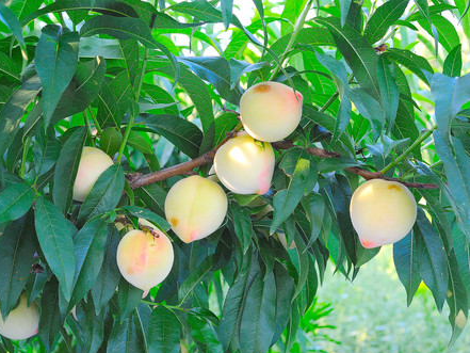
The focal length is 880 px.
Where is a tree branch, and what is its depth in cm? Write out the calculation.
Location: (279, 146)
Opposite edges: (126, 176), (435, 185)
Apparent size = √((435 - 126)² + (185 - 176)²) = 309 px
Actual size ≈ 36.6 cm
Depth = focal length × actual size / apparent size = 880 × 36.6 / 309 = 104.2 cm
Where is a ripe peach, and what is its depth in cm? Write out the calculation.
Location: (145, 256)
Opposite edges: (143, 290), (147, 221)
Apparent size = √((147 - 143)² + (290 - 221)²) = 69 px
Actual size ≈ 7.6 cm
Depth = focal length × actual size / apparent size = 880 × 7.6 / 69 = 96.9 cm
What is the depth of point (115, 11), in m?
0.925
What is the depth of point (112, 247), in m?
1.005
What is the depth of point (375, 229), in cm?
98.3
